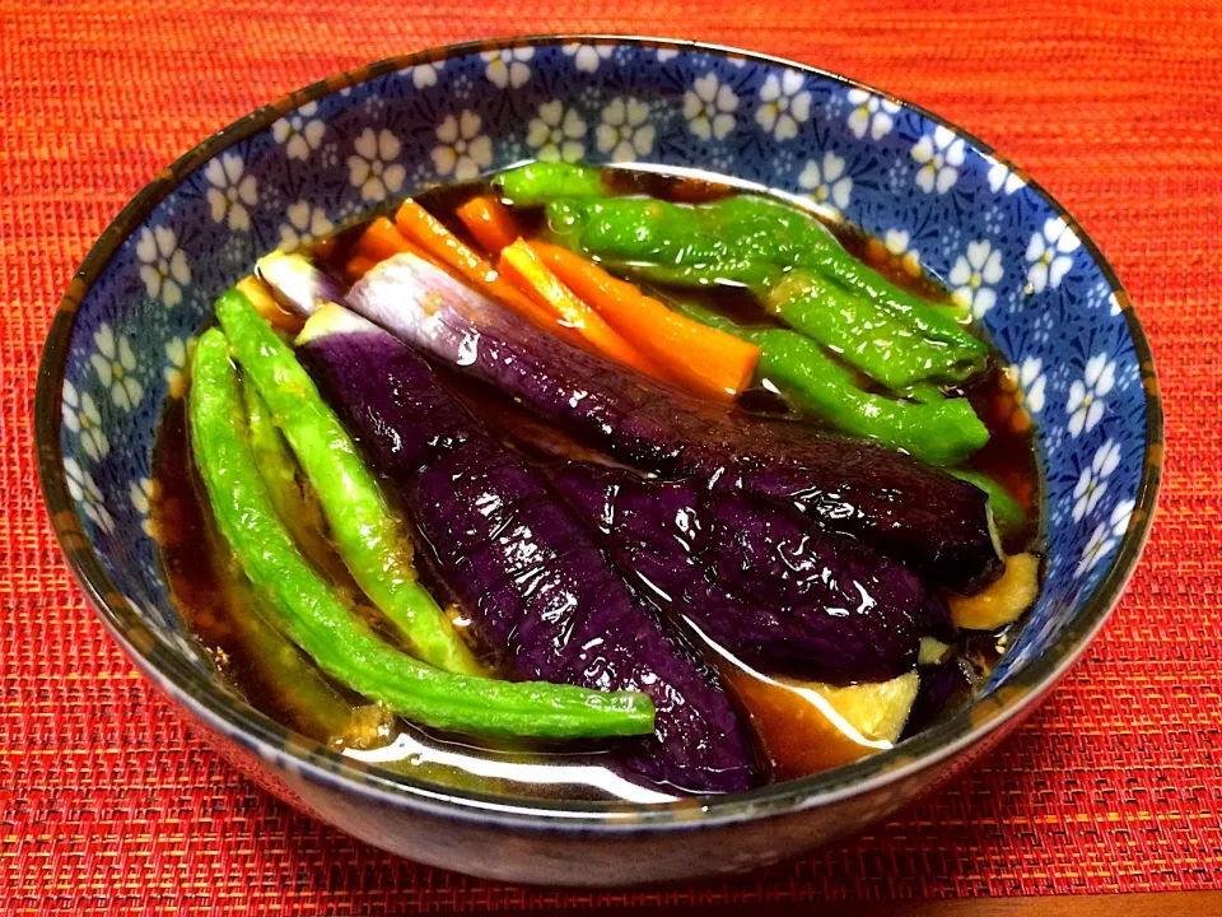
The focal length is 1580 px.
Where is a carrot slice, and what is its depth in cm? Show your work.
Pixel: (657, 326)
Edge pixels: (530, 245), (746, 385)
Size in the image = √((746 − 530)² + (385 − 245)²) = 257 px
Actual size ≈ 4.5 cm
Distance from the camera = focal length × actual size ÷ size in the image = 1580 × 4.5 ÷ 257 = 27.7 cm
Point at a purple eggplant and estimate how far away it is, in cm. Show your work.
Pixel: (690, 428)
Edge pixels: (354, 291), (1001, 561)
Size in the image = √((1001 − 354)² + (561 − 291)²) = 701 px
Actual size ≈ 11.0 cm
Distance from the camera = focal length × actual size ÷ size in the image = 1580 × 11.0 ÷ 701 = 24.8 cm
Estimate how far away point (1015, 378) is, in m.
0.271
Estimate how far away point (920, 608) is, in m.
0.223
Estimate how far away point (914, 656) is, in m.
0.222
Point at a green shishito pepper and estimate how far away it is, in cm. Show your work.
Pixel: (761, 266)
Edge pixels: (505, 175), (983, 358)
Size in the image = √((983 − 505)² + (358 − 175)²) = 512 px
Actual size ≈ 9.3 cm
Distance from the camera = focal length × actual size ÷ size in the image = 1580 × 9.3 ÷ 512 = 28.7 cm
